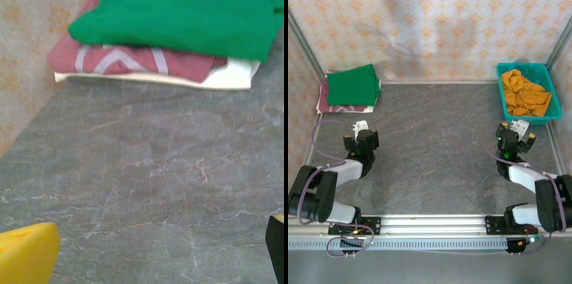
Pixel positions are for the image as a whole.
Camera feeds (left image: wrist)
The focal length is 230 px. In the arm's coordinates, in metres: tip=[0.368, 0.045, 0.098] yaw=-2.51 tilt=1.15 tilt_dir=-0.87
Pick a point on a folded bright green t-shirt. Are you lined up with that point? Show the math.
Folded bright green t-shirt: at (179, 25)
Going straight down, the gripper lands at: (182, 271)
Gap right in the image: about 0.018 m
Gap up in the image: about 0.219 m
Image right, in the arm's axes = (cos(yaw), sin(yaw)) = (cos(-2.51), sin(-2.51)) = (-0.807, -0.590)
Image up, in the arm's axes = (-sin(yaw), cos(yaw)) = (0.590, -0.807)
Move = gap right * image right + gap up * image up = 0.018 * (-0.807, -0.590) + 0.219 * (0.590, -0.807) = (0.115, -0.187) m
New position = tip + move = (0.368, 0.045) + (0.115, -0.187) = (0.483, -0.142) m
Distance to move = sqrt(0.115^2 + (-0.187)^2) = 0.220 m
Lined up (within 0.02 m)? 0.220 >= 0.02, so no
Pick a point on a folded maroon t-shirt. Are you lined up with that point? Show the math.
Folded maroon t-shirt: at (144, 59)
Going straight down, the gripper lands at: (182, 271)
Gap right in the image: about -0.026 m
Gap up in the image: about 0.209 m
Image right, in the arm's axes = (cos(yaw), sin(yaw)) = (cos(-2.51), sin(-2.51)) = (-0.807, -0.590)
Image up, in the arm's axes = (-sin(yaw), cos(yaw)) = (0.590, -0.807)
Move = gap right * image right + gap up * image up = -0.026 * (-0.807, -0.590) + 0.209 * (0.590, -0.807) = (0.144, -0.153) m
New position = tip + move = (0.368, 0.045) + (0.144, -0.153) = (0.512, -0.108) m
Distance to move = sqrt(0.144^2 + (-0.153)^2) = 0.210 m
Lined up (within 0.02 m)? 0.210 >= 0.02, so no
